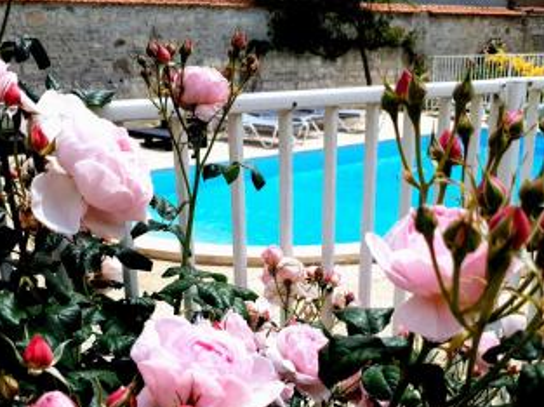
Longest visible extent of the green leaf near (357,355)?
1. 29 mm 2. 14 mm 3. 60 mm
3
